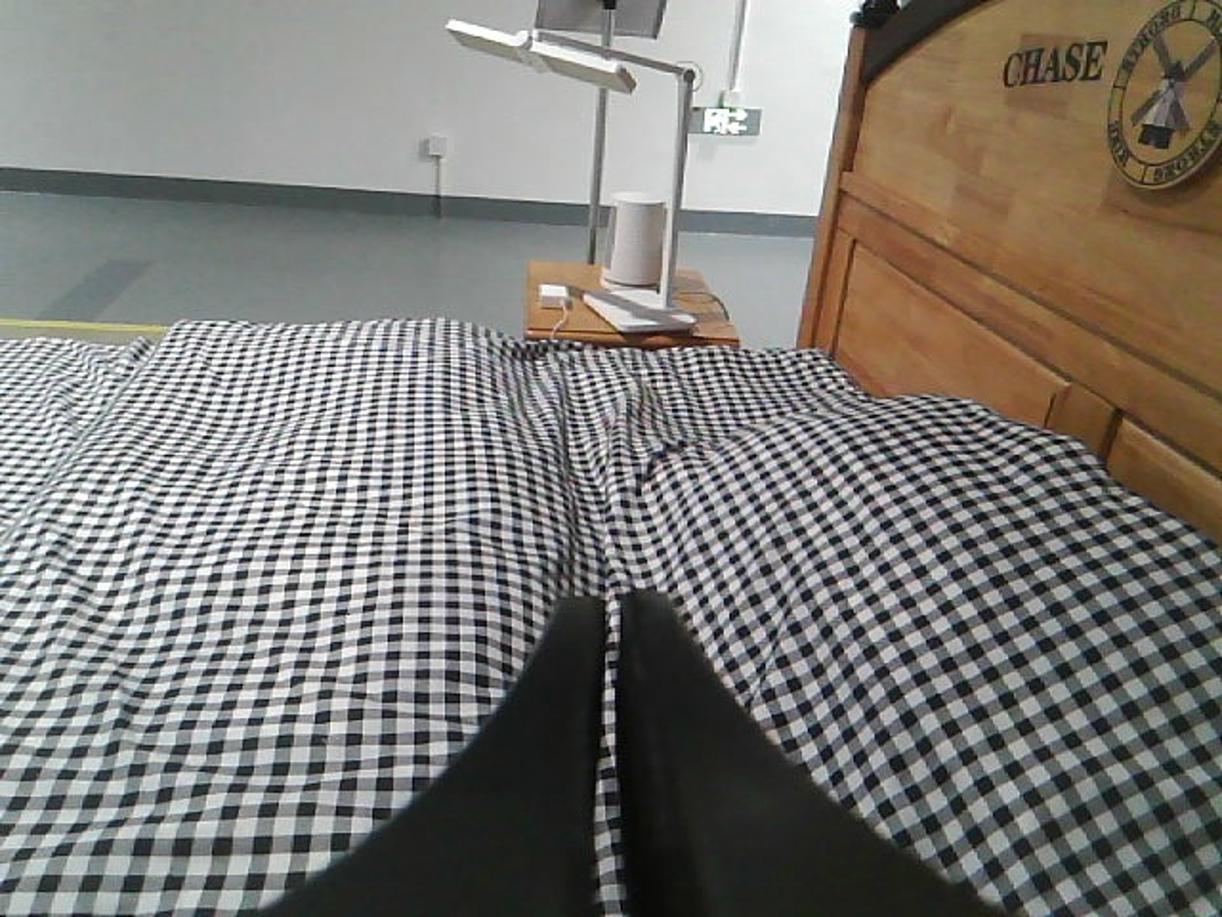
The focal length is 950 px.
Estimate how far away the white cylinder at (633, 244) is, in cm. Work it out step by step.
Real span ≈ 18.4 cm
Edges: (630, 285), (638, 194)
Span in pixels = √((638 − 630)² + (285 − 194)²) = 91 px
Distance = focal length × real span ÷ span in pixels = 950 × 18.4 ÷ 91 = 192.1 cm
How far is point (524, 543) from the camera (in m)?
0.869
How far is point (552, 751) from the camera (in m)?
0.080
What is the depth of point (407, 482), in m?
0.950
